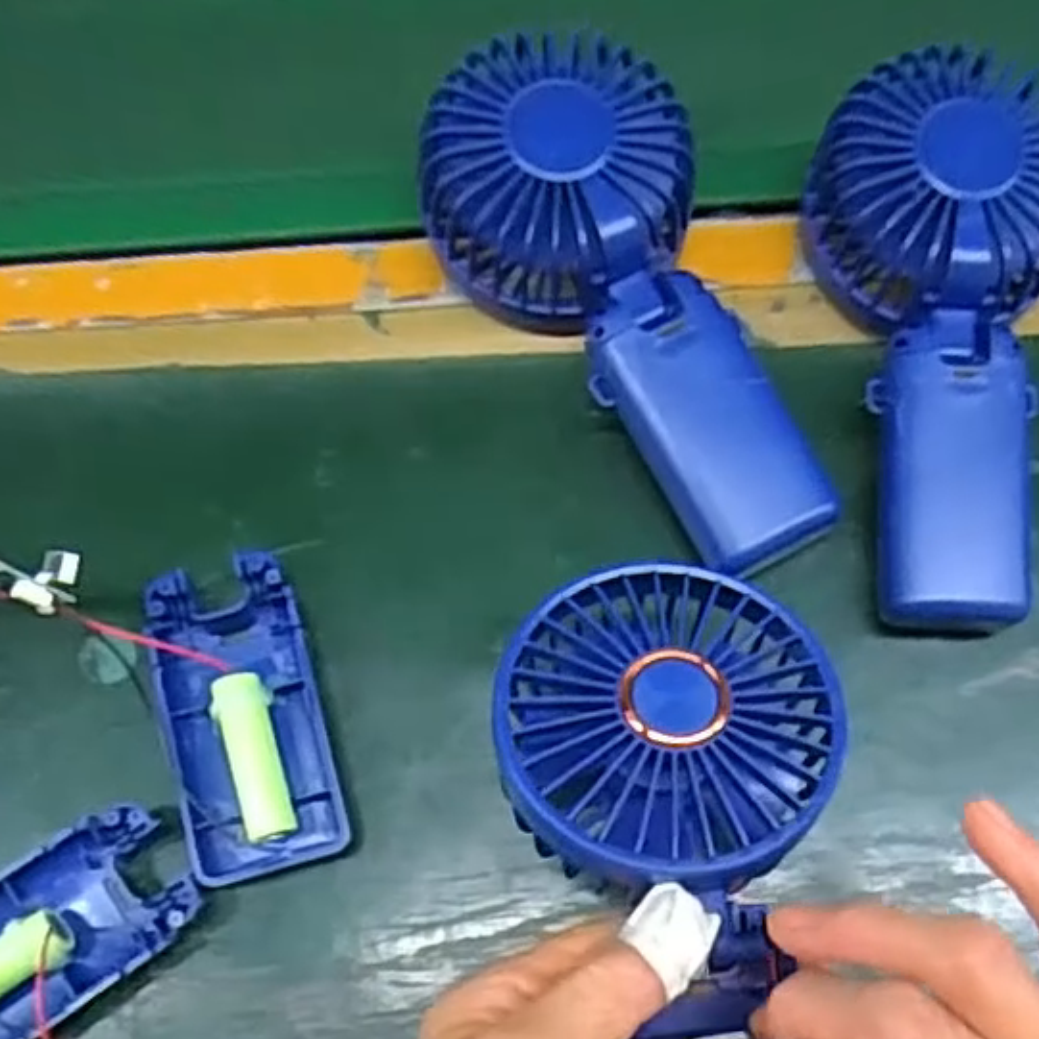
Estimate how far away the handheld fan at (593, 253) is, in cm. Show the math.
Endpoints: (514, 33), (724, 572)
Real span ≈ 17.9 cm
Apparent span = √((724 - 514)² + (572 - 33)²) = 578 px
Focal length ≈ 1120 px
Distance = focal length · real span / apparent span = 1120 · 17.9 / 578 = 34.7 cm
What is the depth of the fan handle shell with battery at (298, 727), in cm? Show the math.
Endpoints: (178, 570), (252, 881)
Real span ≈ 9.4 cm
Apparent span = √((252 - 178)² + (881 - 570)²) = 320 px
Distance = focal length · real span / apparent span = 1120 · 9.4 / 320 = 32.9 cm
